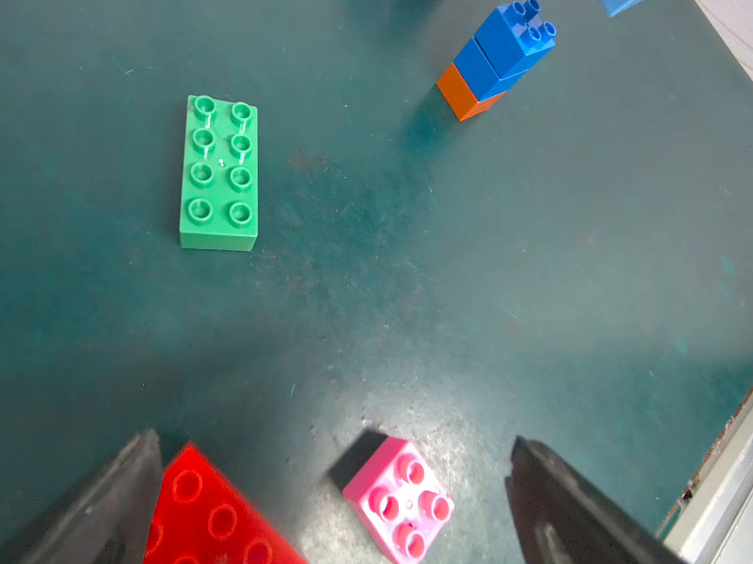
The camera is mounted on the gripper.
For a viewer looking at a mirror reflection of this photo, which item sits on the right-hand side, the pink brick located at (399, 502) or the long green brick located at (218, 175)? the long green brick
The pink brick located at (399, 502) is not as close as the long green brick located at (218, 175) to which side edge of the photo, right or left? left
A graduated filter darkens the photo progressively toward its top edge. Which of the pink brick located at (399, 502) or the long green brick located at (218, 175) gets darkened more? the long green brick
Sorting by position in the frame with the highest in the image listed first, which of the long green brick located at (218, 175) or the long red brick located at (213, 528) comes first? the long green brick
